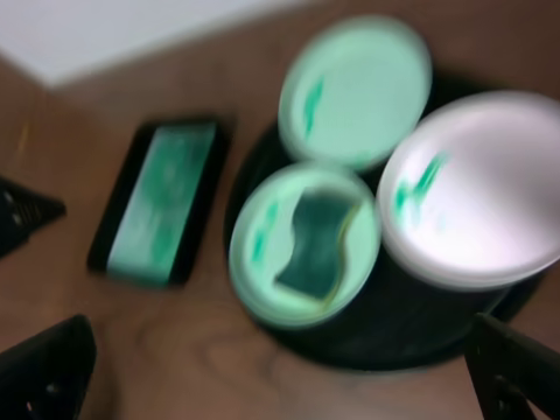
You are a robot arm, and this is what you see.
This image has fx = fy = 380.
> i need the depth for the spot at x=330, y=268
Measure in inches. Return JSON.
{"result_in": 16.0}
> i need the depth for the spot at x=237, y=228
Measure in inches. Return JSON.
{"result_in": 19.3}
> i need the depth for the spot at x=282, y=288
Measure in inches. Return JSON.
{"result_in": 17.1}
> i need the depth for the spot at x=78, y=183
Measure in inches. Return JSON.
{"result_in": 29.3}
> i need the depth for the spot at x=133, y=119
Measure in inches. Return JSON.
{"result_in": 28.7}
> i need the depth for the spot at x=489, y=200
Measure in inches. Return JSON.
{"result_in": 14.1}
